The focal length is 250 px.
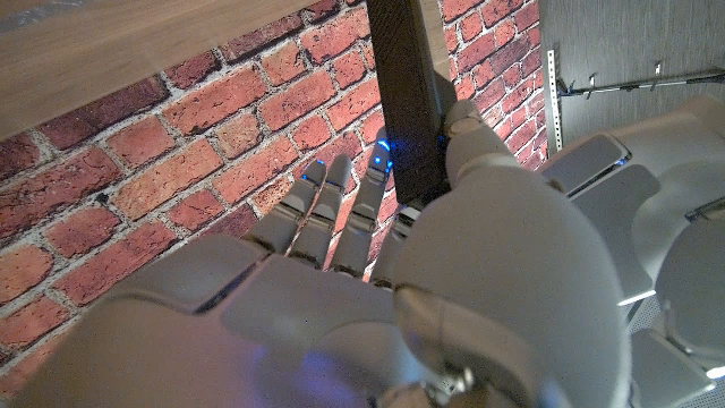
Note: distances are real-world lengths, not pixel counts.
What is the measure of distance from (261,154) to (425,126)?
0.501 meters

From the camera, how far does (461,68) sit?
77.2cm

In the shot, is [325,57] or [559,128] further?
[559,128]

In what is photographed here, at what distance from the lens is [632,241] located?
0.465ft

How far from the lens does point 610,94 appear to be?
60.66 inches

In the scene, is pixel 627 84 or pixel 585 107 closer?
pixel 627 84

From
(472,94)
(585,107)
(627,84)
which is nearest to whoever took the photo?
(472,94)

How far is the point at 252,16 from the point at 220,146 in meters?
0.225

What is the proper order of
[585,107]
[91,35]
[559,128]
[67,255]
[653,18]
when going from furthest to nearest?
[559,128] > [585,107] > [653,18] > [67,255] > [91,35]

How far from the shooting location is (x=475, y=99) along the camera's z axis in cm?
82.3

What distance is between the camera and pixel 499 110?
0.888 meters

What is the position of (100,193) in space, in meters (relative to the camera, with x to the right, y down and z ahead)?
(-0.462, -0.032, 0.436)

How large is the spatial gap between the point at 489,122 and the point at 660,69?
50.03 inches

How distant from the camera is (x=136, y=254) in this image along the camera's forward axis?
0.473 metres

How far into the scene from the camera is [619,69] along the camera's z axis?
4.765 ft

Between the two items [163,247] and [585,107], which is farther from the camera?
[585,107]

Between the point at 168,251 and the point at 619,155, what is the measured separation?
2.136 feet

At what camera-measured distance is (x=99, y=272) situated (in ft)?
1.484

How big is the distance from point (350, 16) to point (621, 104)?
184.6 cm

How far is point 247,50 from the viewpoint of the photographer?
0.499 metres

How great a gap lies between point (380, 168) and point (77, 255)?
590mm

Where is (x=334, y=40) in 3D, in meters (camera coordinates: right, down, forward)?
(-0.074, -0.364, 0.576)

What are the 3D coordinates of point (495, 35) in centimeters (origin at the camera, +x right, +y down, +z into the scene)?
(41.8, -53.4, 82.1)
